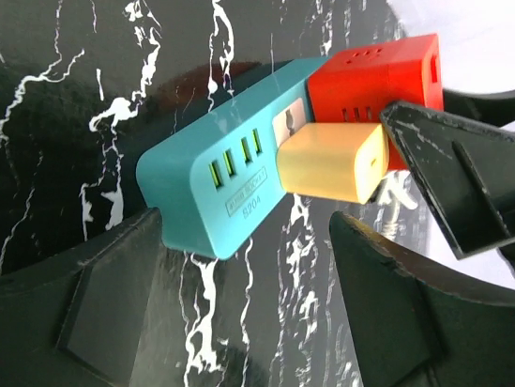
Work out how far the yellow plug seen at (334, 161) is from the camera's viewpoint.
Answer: 0.168 m
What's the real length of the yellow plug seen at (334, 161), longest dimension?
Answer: 0.058 m
